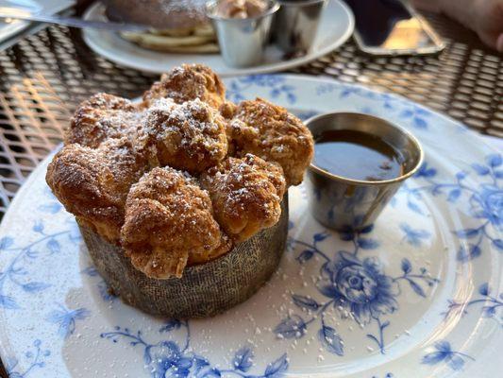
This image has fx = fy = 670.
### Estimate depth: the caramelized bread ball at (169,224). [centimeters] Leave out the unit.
27.8

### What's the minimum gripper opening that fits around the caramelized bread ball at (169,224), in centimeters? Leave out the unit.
4.6

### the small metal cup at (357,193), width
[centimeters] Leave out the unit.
6.4

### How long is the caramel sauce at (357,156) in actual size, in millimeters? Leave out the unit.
50

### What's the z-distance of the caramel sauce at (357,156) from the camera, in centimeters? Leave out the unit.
36.6

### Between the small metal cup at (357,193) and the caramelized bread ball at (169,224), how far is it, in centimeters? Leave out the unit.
11.1

